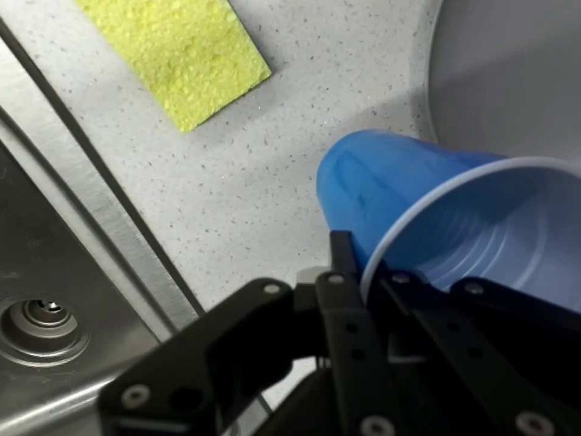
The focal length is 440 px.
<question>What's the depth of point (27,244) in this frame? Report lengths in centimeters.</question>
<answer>38 centimeters</answer>
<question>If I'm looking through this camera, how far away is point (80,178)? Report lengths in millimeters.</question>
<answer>298 millimeters</answer>
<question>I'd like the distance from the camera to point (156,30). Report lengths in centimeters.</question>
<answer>25 centimeters</answer>
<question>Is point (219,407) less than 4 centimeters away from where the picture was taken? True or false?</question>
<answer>false</answer>
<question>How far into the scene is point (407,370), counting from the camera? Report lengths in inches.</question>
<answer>4 inches</answer>
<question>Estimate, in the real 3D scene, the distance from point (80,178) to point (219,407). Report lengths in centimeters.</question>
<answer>25 centimeters</answer>
